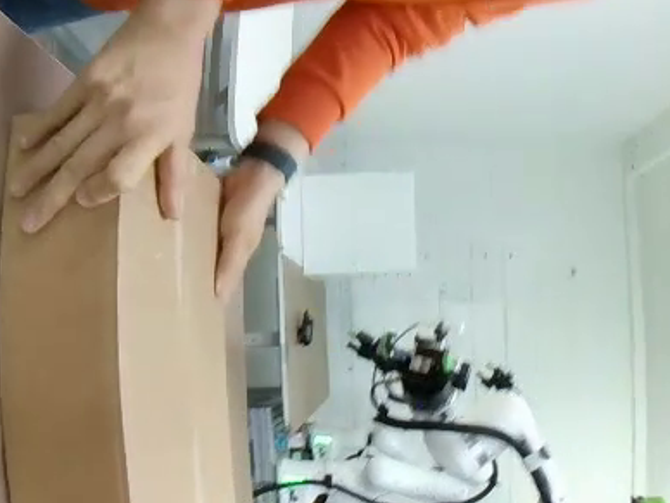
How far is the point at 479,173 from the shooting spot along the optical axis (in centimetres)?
311.1

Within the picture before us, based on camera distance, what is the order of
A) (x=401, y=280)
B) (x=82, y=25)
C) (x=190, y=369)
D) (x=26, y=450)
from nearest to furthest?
(x=26, y=450) → (x=190, y=369) → (x=82, y=25) → (x=401, y=280)

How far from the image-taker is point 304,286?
7.406ft

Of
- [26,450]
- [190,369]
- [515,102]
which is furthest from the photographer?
[515,102]

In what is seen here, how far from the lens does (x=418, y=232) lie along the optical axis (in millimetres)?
3150

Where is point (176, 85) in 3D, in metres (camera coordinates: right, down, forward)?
(-0.105, -0.110, 0.396)

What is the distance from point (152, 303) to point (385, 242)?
179.3 centimetres

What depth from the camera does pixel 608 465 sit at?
293.9cm

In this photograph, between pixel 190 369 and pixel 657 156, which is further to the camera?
pixel 657 156

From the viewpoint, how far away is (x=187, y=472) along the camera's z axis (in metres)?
0.466

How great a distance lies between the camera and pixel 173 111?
0.399 m

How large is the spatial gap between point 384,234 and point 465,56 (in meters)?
0.732

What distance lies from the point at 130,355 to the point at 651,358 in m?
3.055

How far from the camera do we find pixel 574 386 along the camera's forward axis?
9.818 feet

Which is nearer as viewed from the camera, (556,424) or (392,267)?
(392,267)

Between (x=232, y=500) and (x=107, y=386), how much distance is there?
237 millimetres

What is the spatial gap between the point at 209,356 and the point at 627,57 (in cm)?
211.9

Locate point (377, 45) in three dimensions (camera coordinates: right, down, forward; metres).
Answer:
(0.042, -0.225, 0.660)

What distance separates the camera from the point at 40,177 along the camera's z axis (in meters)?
0.391

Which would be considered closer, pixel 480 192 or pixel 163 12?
pixel 163 12

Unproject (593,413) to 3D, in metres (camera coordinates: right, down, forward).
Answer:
(1.330, 0.828, 2.969)

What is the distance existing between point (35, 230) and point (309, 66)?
0.363m

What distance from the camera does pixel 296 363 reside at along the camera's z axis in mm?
2022
